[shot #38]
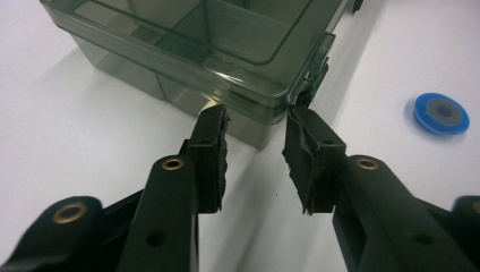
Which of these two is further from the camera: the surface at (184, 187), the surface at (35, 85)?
The surface at (35, 85)
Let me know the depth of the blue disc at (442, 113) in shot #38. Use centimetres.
13.9 centimeters
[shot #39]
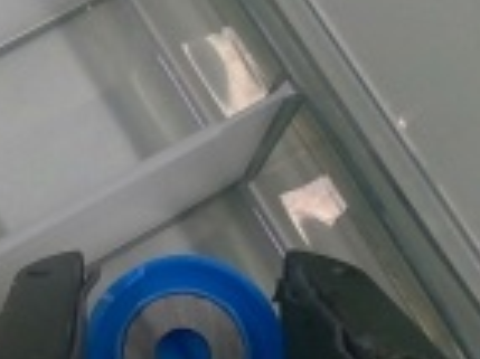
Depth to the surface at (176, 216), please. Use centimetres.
14.3 centimeters
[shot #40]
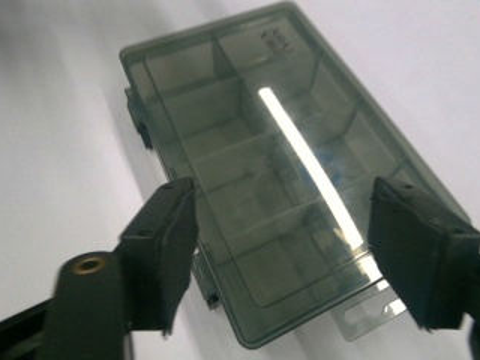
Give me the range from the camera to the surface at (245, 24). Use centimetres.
23.7 centimeters
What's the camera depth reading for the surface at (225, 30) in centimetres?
23.5 centimeters
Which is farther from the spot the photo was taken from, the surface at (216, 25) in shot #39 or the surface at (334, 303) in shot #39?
The surface at (216, 25) in shot #39
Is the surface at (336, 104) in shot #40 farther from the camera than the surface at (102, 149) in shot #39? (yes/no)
Yes
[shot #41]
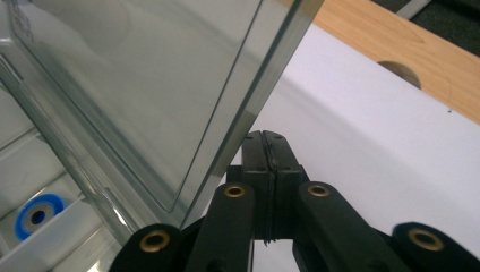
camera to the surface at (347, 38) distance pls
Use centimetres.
25.0 centimeters
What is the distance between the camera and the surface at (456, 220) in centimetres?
15.7 centimeters
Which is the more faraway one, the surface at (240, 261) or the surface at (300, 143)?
The surface at (300, 143)
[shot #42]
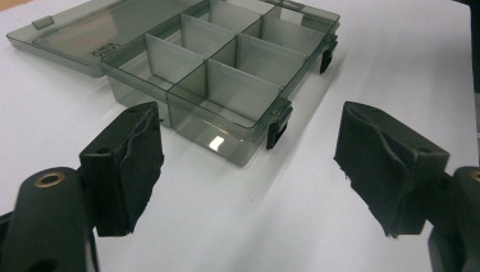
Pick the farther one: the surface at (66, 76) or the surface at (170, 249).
The surface at (66, 76)
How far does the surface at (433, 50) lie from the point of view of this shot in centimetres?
34.2 centimeters
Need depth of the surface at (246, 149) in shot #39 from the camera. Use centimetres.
12.4 centimeters
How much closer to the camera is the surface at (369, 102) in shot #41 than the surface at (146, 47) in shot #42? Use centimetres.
4.3 centimeters
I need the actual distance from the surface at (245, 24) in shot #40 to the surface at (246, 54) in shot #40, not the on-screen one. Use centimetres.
3.0 centimeters
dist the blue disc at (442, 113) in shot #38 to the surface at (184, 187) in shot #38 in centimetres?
15.3 centimeters
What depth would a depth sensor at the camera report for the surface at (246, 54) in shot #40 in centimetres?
22.4 centimeters
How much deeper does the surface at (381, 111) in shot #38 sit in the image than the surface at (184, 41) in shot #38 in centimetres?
3.8 centimeters
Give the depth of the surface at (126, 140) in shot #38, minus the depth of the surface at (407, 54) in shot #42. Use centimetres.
-19.5 centimeters
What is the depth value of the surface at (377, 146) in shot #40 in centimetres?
20.5 centimeters
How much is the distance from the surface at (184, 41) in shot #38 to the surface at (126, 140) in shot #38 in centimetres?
6.4 centimeters
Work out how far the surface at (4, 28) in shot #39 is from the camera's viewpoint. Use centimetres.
14.3 centimeters
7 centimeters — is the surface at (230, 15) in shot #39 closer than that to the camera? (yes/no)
No
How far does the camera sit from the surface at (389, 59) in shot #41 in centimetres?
23.9 centimeters
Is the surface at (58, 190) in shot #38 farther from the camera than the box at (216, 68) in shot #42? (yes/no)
No
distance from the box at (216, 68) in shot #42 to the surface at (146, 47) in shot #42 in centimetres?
7.3 centimeters
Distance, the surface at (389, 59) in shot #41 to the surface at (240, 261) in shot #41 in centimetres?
26.0 centimeters
